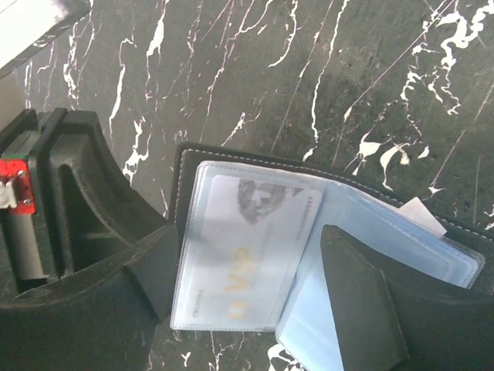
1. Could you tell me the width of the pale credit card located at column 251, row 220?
approximately 62 mm
